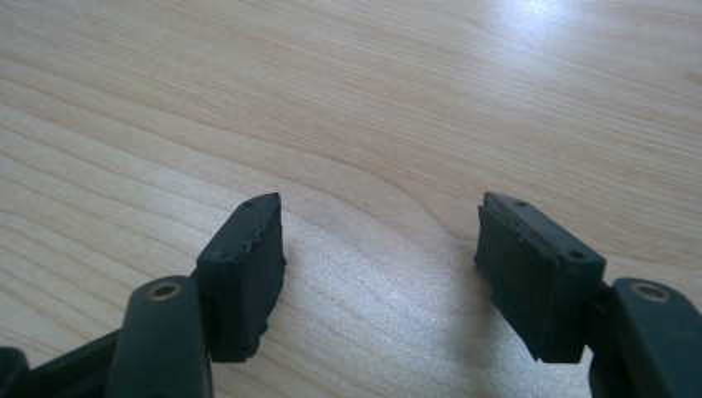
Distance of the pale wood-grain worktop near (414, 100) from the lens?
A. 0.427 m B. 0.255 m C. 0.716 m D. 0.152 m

D. 0.152 m

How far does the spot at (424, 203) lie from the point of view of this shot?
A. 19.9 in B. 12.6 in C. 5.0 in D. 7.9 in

C. 5.0 in

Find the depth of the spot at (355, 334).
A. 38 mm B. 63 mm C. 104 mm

C. 104 mm

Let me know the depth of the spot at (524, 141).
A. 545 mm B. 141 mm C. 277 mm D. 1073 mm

B. 141 mm

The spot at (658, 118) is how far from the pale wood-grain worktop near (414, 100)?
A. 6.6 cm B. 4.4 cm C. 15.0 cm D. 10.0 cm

D. 10.0 cm

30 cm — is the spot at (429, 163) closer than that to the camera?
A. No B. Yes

B. Yes

